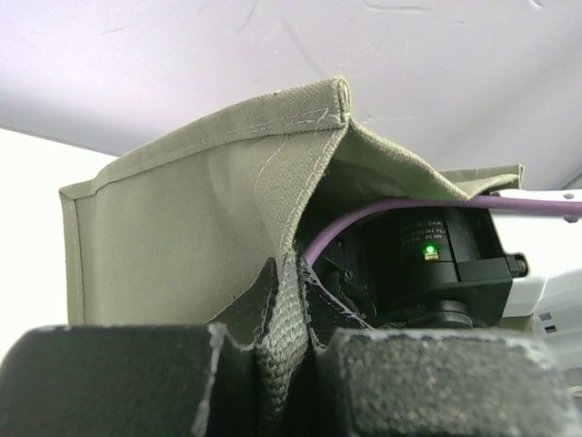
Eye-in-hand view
[request] Of the spot at x=244, y=177 and the spot at x=281, y=52, which is a longer way from the camera?
[reply] the spot at x=281, y=52
[request] distance from camera to the spot at x=406, y=95? Roughly is fine. Say it as you would aloud.
[reply] four hundred sixty millimetres
[request] closer to camera: the spot at x=287, y=238 or the spot at x=312, y=24?
[reply] the spot at x=287, y=238
